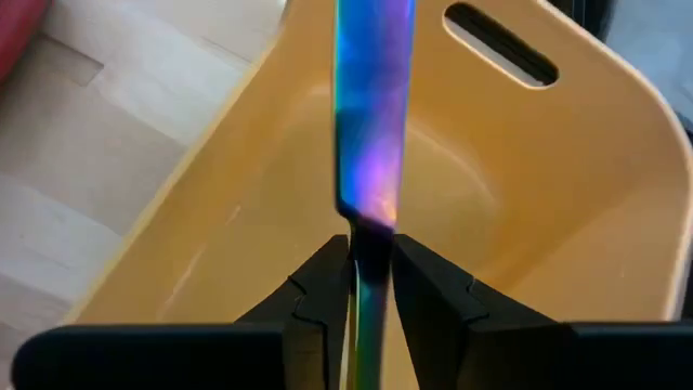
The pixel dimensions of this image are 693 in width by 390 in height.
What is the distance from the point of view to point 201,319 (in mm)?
138

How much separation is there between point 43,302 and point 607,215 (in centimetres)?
21.2

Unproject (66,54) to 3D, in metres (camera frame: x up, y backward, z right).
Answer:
(0.058, -0.146, -0.117)

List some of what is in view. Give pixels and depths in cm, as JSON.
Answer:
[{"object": "orange bin", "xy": [272, 206], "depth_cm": 15.3}]

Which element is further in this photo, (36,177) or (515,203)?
(515,203)

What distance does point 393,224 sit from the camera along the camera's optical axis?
9.7 centimetres

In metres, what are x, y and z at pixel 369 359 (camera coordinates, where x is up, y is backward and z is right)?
(-0.051, -0.109, 0.008)

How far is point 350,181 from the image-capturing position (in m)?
0.09

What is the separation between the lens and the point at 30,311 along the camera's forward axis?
0.417 feet

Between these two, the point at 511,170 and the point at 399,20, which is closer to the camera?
the point at 399,20

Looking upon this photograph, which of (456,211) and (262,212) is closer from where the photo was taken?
(262,212)

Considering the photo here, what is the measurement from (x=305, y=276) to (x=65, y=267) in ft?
0.37

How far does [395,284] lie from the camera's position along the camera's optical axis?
0.10 m

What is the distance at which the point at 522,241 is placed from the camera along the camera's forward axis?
0.16 m

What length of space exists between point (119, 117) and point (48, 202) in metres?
0.04

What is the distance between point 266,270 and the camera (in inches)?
5.83

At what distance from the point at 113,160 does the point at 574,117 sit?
183 mm

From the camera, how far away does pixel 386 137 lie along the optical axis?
0.290ft
